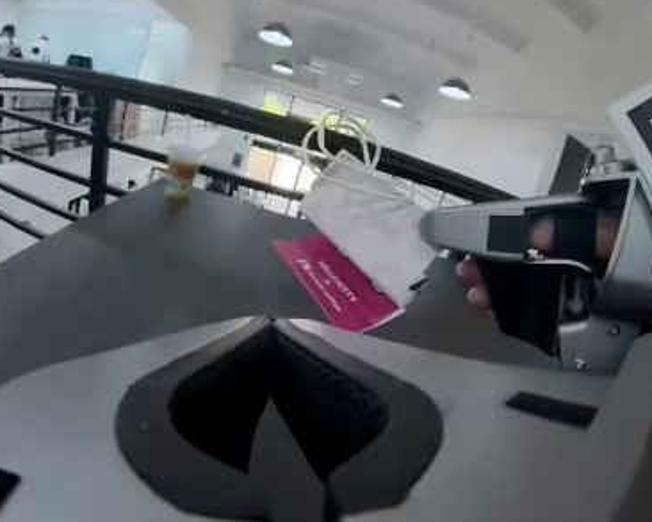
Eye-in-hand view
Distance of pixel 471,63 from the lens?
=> Approximately 462.4 centimeters.
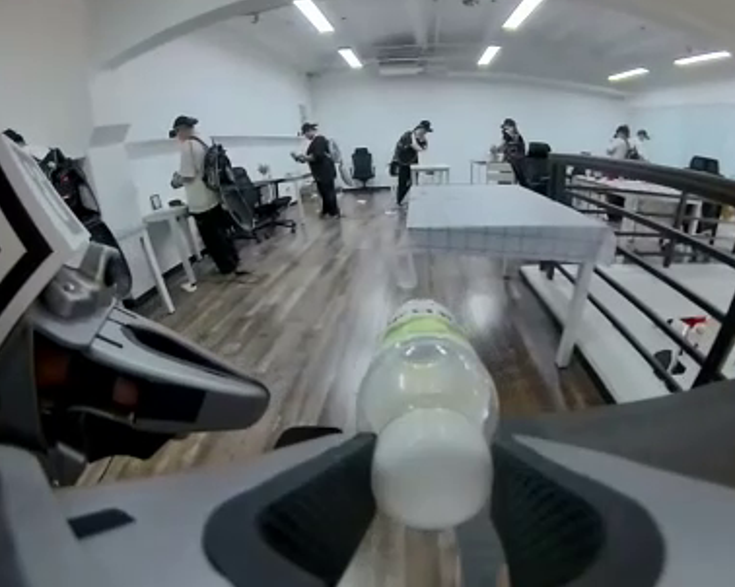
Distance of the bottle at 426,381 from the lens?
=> Approximately 10.3 centimeters.
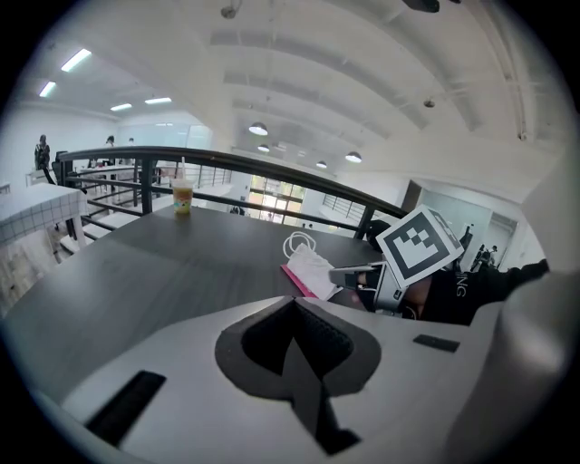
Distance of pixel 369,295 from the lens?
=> Approximately 17.0 centimeters.
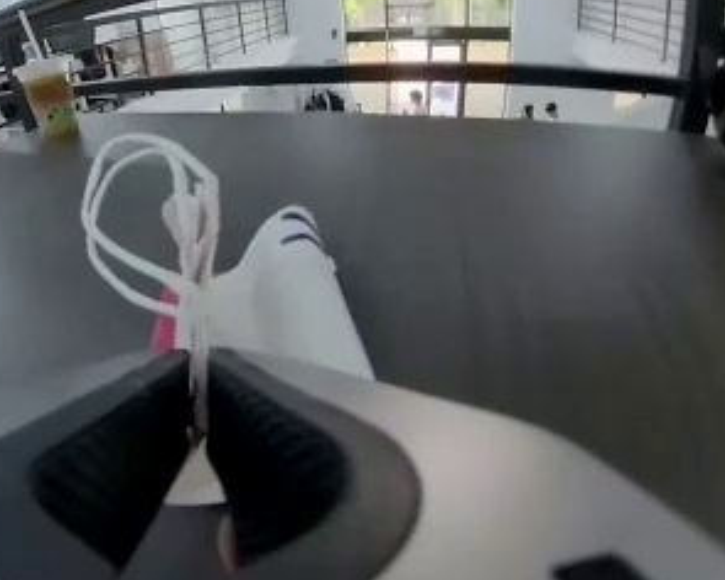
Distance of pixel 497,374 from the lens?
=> Approximately 20.0 centimeters.
